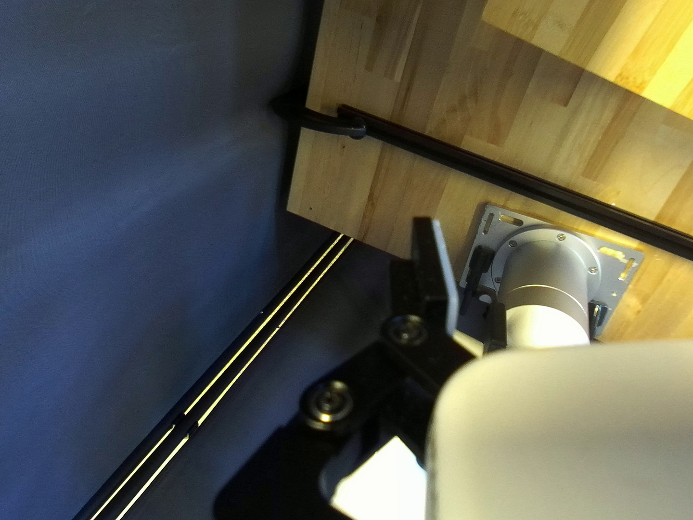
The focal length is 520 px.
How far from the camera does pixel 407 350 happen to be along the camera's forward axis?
0.317 ft

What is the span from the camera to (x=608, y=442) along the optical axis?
62mm

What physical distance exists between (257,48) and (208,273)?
270 mm

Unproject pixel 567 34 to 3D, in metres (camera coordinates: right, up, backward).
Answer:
(0.160, 0.163, -0.356)

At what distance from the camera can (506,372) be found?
0.239 feet

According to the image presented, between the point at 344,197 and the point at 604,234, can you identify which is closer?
the point at 604,234

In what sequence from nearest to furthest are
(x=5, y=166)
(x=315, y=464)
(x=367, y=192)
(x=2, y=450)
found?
(x=315, y=464) → (x=5, y=166) → (x=2, y=450) → (x=367, y=192)

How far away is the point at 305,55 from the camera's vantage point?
62.9cm

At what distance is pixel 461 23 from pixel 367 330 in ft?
1.799

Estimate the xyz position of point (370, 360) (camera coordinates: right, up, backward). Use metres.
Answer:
(0.005, -0.020, -0.102)

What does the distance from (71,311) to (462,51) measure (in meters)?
0.453

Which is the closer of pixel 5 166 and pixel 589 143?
pixel 5 166

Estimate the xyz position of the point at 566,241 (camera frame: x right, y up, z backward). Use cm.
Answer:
(24.7, 2.1, -55.8)

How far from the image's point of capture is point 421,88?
1.860 ft

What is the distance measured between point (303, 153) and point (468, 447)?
0.628 meters

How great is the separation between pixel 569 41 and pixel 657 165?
0.239 metres

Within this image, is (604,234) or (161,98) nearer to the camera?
(161,98)

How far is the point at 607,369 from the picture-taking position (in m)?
0.072

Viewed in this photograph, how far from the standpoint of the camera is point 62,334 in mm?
433

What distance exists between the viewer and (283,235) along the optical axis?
82.0 cm

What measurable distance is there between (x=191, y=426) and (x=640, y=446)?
2.255 feet

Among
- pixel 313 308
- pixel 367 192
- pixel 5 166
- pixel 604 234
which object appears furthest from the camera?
pixel 313 308

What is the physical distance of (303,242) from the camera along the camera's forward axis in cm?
92.5
